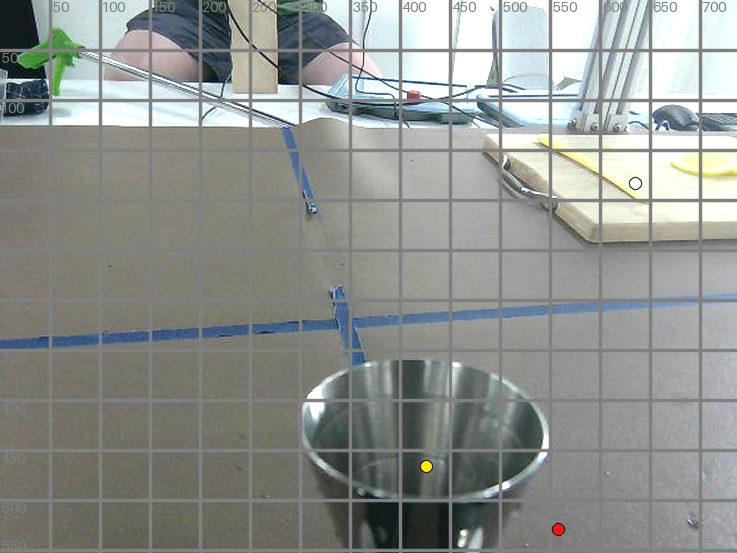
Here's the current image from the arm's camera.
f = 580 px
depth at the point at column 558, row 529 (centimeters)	23.0
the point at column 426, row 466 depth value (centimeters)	18.6
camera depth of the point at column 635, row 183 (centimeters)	54.5
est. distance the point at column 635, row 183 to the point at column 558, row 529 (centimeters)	40.5
